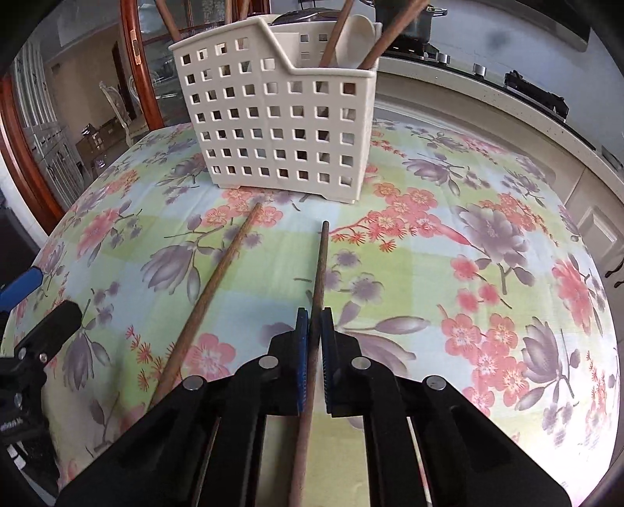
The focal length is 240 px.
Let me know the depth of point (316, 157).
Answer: Estimated at 0.166 m.
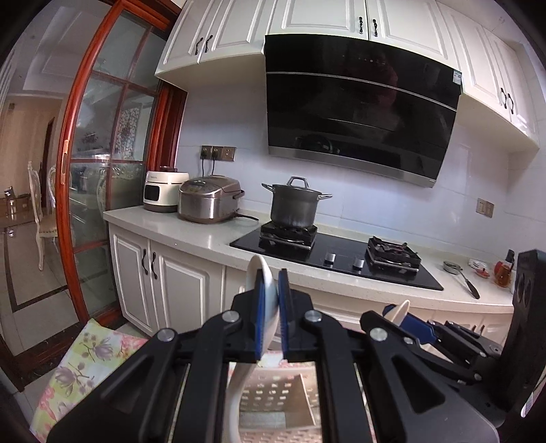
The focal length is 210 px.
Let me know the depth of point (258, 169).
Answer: Estimated at 1.196 m.
